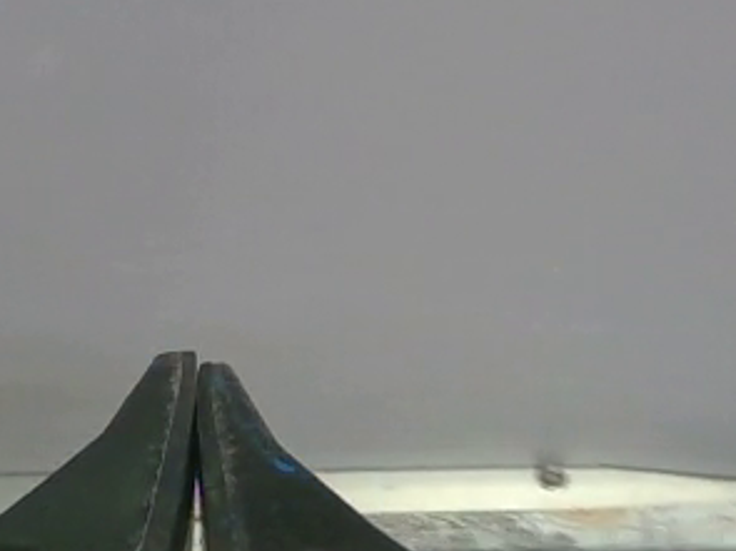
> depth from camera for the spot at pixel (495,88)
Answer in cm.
Maybe 26.1 cm.
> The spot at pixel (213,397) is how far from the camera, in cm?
It's 12.1 cm away.
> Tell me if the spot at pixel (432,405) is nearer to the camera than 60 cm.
yes
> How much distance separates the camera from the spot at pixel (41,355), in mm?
Approximately 344 mm.
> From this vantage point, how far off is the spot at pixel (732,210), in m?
About 0.303 m.
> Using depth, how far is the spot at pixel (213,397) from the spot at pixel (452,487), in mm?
roughly 290 mm
